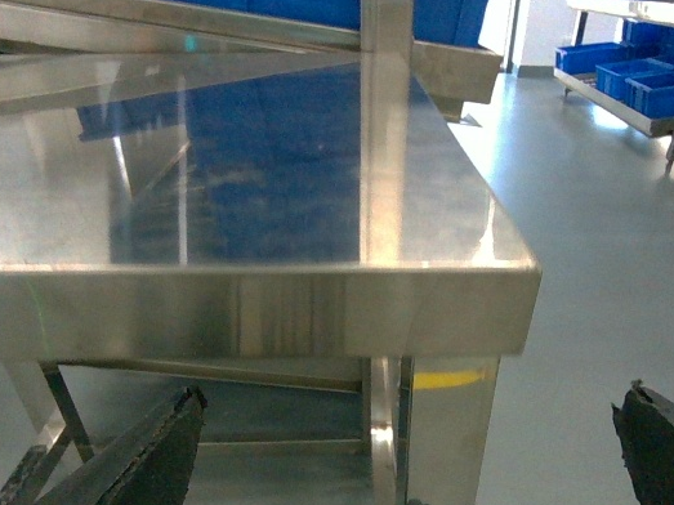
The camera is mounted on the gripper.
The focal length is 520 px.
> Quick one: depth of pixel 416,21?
736 mm.
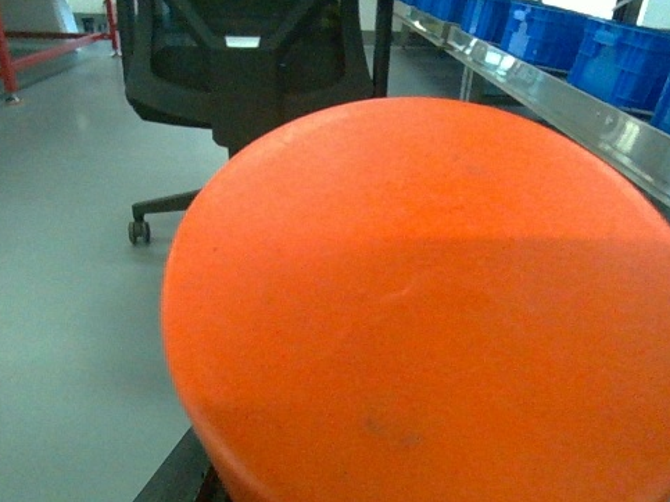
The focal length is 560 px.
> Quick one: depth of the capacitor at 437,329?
68 mm.
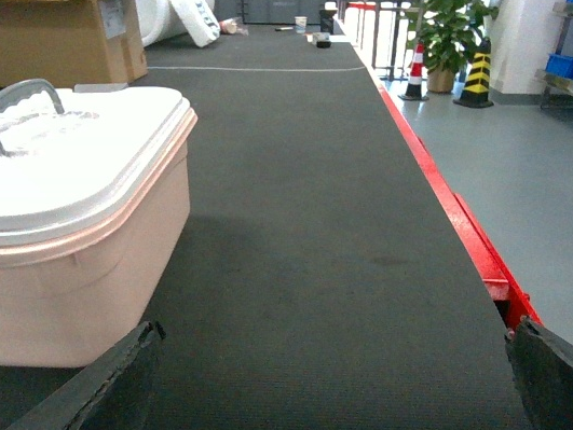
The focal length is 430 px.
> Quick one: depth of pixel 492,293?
471 mm.
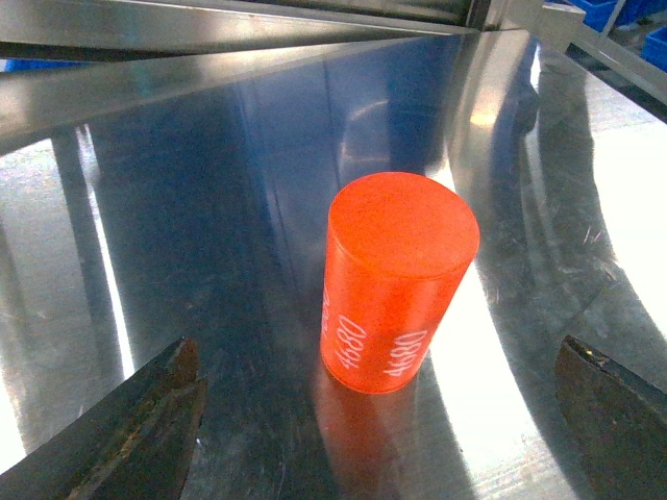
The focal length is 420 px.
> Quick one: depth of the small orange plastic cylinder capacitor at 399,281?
123 mm.
